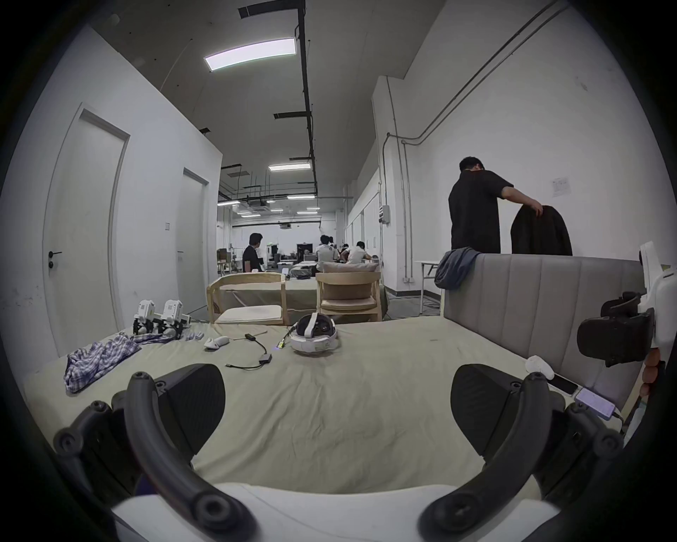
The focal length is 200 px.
the point at (263, 203) vs the point at (413, 233) closest: the point at (413, 233)
the point at (217, 330)/the far-off people at (325, 250) farther from lens: the far-off people at (325, 250)
far object the point at (331, 107) vs the point at (312, 332): the point at (331, 107)
